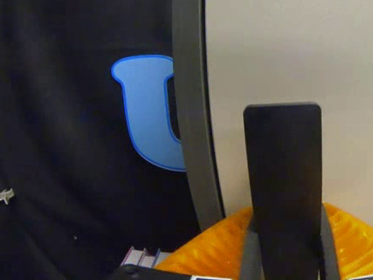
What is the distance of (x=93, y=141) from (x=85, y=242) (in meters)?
0.367

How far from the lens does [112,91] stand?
65.2 centimetres

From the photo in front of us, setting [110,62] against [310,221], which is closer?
[310,221]

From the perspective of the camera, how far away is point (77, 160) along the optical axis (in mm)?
726

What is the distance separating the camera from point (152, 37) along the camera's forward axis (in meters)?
0.595

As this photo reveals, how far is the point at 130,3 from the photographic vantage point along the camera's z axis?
581 mm

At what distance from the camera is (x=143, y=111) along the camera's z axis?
0.647 metres

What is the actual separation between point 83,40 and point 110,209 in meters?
0.496

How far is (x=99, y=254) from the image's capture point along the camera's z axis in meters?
0.752

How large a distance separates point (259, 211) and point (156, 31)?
1.869 ft

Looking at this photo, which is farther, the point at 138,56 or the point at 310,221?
the point at 138,56

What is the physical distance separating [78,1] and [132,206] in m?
0.603

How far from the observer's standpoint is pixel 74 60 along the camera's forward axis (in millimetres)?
650

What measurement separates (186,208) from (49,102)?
1.540 ft

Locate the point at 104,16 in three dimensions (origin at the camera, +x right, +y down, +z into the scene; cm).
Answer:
(-22.1, -31.3, 60.2)

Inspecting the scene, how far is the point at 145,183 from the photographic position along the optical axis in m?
0.706

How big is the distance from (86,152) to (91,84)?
7.77 inches

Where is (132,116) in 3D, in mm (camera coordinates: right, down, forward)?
(-130, -56, 657)

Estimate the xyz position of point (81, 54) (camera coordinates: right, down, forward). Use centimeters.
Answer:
(-27.7, -21.8, 64.2)

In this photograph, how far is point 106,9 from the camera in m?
0.596
